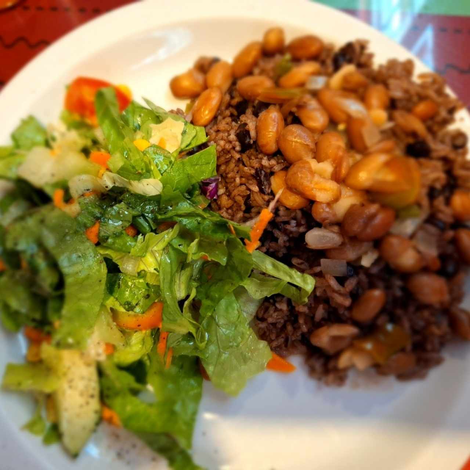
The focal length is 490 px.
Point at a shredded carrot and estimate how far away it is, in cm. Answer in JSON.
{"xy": [140, 319], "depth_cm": 22.1}
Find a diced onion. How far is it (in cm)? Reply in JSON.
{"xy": [322, 238], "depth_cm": 20.7}
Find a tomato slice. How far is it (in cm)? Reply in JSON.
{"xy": [87, 97], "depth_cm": 26.5}
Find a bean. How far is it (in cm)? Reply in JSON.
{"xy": [313, 181], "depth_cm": 20.1}
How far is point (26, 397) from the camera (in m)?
0.23
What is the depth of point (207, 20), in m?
0.28
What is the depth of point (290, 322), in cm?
22.8
